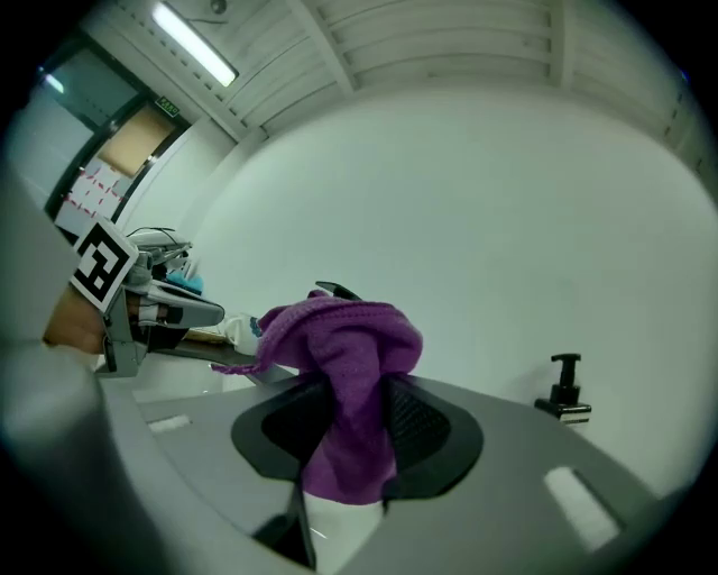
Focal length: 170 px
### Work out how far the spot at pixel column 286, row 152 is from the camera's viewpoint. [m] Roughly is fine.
About 0.90 m.

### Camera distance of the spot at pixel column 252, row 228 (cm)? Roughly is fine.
Depth: 65 cm.

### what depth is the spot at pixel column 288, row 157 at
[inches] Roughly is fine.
The depth is 32 in.

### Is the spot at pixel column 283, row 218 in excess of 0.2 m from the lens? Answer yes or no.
yes

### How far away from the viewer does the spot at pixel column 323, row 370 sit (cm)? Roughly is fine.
Estimated at 9 cm.

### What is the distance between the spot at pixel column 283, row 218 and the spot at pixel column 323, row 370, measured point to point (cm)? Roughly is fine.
Roughly 62 cm.

